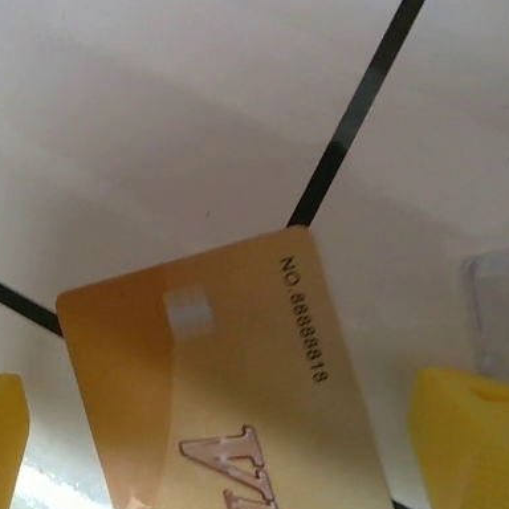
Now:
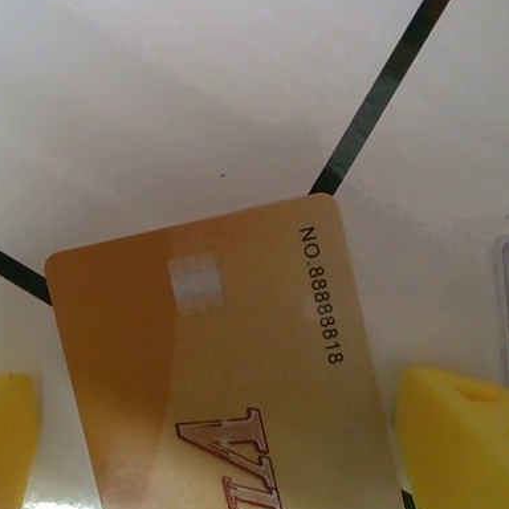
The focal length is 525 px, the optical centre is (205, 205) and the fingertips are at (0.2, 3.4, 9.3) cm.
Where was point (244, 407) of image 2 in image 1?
[239, 424]
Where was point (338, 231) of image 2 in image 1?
[315, 260]
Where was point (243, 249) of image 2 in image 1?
[229, 281]
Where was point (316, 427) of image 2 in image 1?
[307, 442]
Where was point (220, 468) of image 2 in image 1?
[221, 482]
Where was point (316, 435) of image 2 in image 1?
[307, 449]
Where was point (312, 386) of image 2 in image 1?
[300, 403]
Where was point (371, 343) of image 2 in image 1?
[353, 361]
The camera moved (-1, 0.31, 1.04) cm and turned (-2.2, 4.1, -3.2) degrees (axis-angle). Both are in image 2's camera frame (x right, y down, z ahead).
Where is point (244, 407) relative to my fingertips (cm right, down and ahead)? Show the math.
Same point in image 1: (239, 424)
Lens distortion: small
Corrected for the turn = (239, 424) rotated by (2.2, -4.1, 3.2) degrees = (190, 401)
Disparity in x = 190 - 244 = -54 px
Pixels from centre = 190 - 205 = -15 px
Depth = (focal length × move right - pixels from centre × move ahead) / disparity = (525 × (-1) - (-15) × 1.04) / (-54) = (-525 - (-15.6)) / (-54) = -509.4 / (-54) = 9.4 cm
Right of the camera = (x - centre x) × depth / focal length = (244 - 205) × 9.4 / 525 = 0.7 cm
Down from the camera = (y - centre y) × depth / focal length = (407 - 205) × 9.4 / 525 = 3.6 cm
From the fingertips = (right, down, depth) - fingertips = (0.7, 3.6, 9.4) - (0.2, 3.4, 9.3) = (0.5, 0.2, 0.1) cm
Is that point where the fingertips would close? yes
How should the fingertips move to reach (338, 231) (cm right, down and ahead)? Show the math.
Same point in image 1: (315, 260)
Lens distortion: small
Corrected for the turn = (315, 260) rotated by (2.2, -4.1, 3.2) degrees = (273, 244)
Disparity in x = 273 - 338 = -65 px
Pixels from centre = 273 - 205 = 68 px
Depth = (focal length × move right - pixels from centre × move ahead) / disparity = (525 × (-1) - 68 × 1.04) / (-65) = (-525 - 70.72) / (-65) = -595.72 / (-65) = 9.2 cm
Right of the camera = (x - centre x) × depth / focal length = (338 - 205) × 9.2 / 525 = 2.3 cm
Down from the camera = (y - centre y) × depth / focal length = (231 - 205) × 9.2 / 525 = 0.5 cm
From the fingertips = (right, down, depth) - fingertips = (2.3, 0.5, 9.2) - (0.2, 3.4, 9.3) = (2.1, -2.9, -0.1) cm
Is that point where the fingertips would close? no
